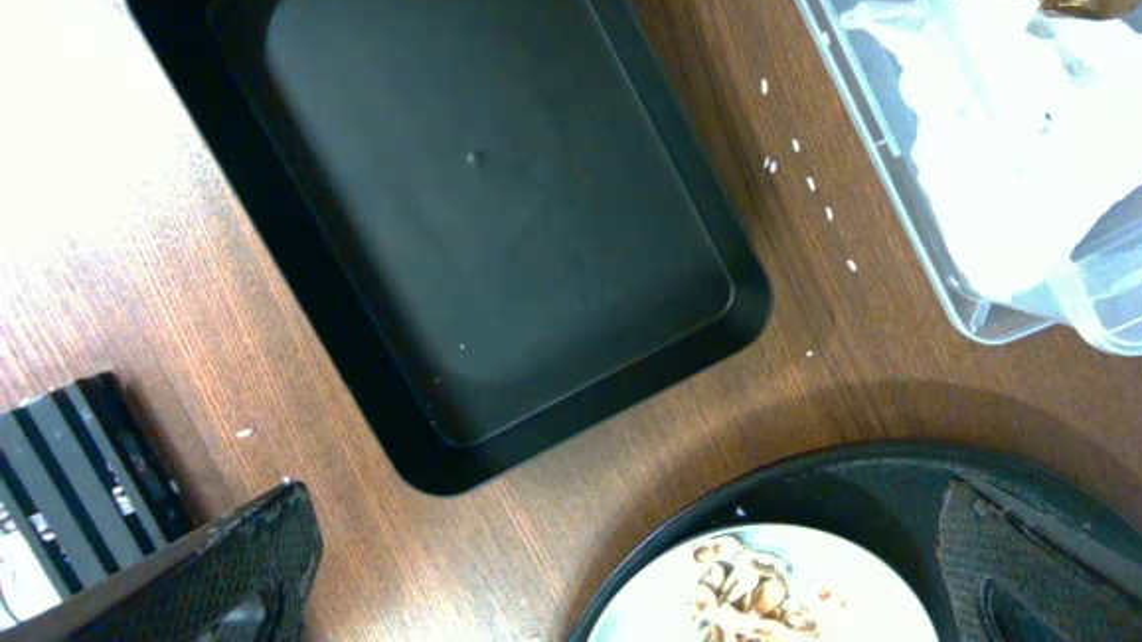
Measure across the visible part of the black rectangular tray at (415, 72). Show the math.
Physical span ≈ 19.5 cm
Edge pixels: (263, 236), (644, 39)
Apparent span = √((644 - 263)² + (236 - 39)²) = 429 px
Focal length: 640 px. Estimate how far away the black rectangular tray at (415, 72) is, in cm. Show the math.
Depth = focal length · physical span / apparent span = 640 · 19.5 / 429 = 29.1 cm
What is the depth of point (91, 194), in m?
0.31
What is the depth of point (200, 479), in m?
0.32
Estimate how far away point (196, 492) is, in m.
0.32
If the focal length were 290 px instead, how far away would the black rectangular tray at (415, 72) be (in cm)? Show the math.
Depth = focal length · physical span / apparent span = 290 · 19.5 / 429 = 13.2 cm
